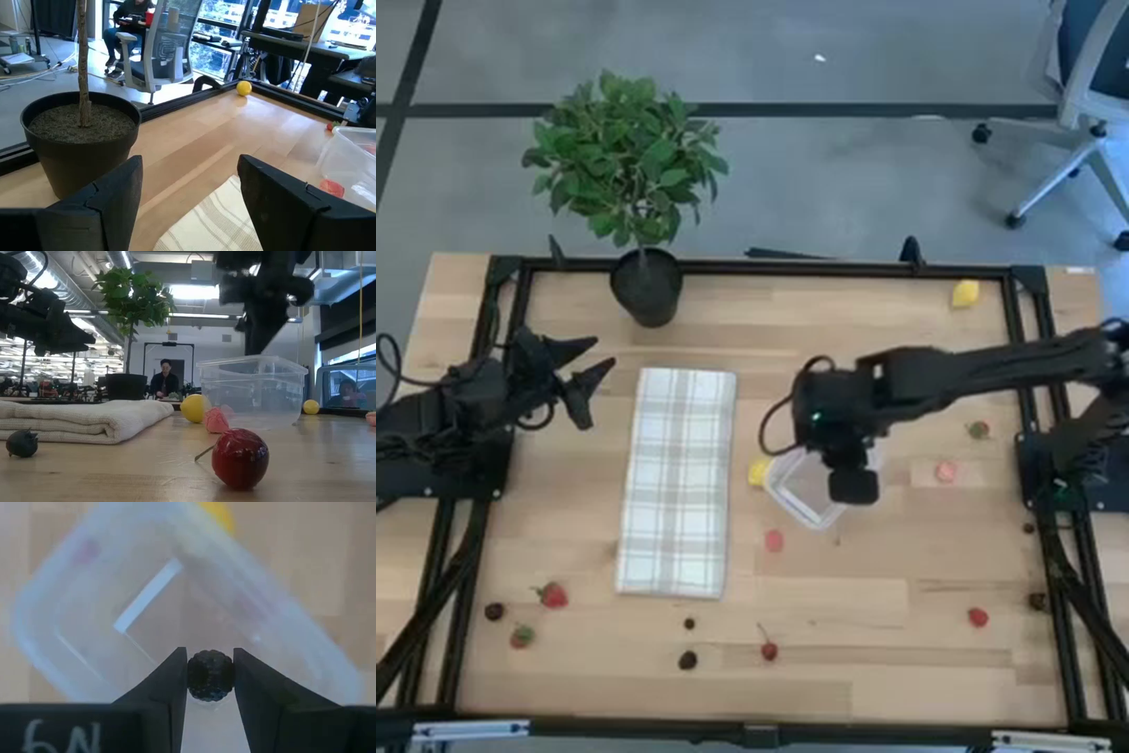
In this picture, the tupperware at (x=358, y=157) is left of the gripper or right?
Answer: Pretty sure it's right.
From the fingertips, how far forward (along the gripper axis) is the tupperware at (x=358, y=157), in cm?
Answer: About 18.3 centimeters.
